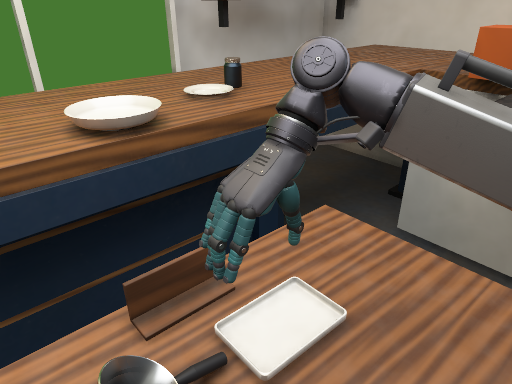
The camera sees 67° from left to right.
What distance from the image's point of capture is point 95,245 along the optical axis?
127.4cm

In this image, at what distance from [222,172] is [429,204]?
52.75 inches

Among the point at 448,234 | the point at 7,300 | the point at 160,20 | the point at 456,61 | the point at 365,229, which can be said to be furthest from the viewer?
the point at 160,20

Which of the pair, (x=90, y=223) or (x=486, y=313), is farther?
(x=90, y=223)

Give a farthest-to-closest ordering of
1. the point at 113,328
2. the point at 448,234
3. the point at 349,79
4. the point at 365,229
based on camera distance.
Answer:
the point at 448,234, the point at 365,229, the point at 113,328, the point at 349,79

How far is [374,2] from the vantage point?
123.34 inches

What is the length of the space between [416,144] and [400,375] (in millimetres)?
401

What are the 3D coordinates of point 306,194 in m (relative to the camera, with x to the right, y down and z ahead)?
(0.391, 0.019, 2.970)

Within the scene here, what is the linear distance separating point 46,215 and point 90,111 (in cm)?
41.0

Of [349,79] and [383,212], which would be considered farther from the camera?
[383,212]

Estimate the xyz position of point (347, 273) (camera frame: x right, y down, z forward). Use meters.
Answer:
(0.198, 0.176, 0.830)

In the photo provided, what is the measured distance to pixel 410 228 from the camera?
2371 millimetres

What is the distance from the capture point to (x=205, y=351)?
650mm

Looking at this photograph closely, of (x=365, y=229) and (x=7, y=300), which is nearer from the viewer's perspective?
(x=365, y=229)

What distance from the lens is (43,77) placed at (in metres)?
2.13

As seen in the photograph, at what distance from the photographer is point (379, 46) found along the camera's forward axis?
294.8cm

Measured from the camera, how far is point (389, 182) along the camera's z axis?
3149mm

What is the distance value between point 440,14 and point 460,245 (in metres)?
1.72

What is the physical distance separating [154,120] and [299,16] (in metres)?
2.59

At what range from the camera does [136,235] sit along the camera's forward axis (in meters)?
1.37

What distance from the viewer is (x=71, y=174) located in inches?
39.11

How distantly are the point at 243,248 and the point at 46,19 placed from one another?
7.231 feet

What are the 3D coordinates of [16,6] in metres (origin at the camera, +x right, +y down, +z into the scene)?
(-1.187, -0.919, 1.901)
